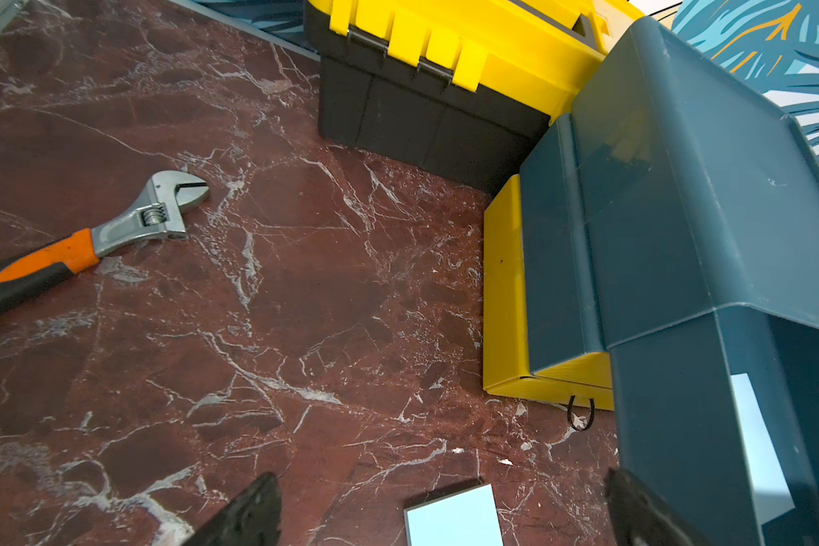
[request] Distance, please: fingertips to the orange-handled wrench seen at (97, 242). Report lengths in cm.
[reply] 30.4 centimeters
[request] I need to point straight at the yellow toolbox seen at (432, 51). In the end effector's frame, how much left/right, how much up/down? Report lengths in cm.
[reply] left 0.9 centimeters, then up 13.0 centimeters
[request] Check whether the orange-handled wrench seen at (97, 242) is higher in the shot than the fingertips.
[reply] yes
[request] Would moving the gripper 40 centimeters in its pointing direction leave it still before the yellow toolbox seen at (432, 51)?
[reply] no
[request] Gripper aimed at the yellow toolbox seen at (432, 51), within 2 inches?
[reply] no
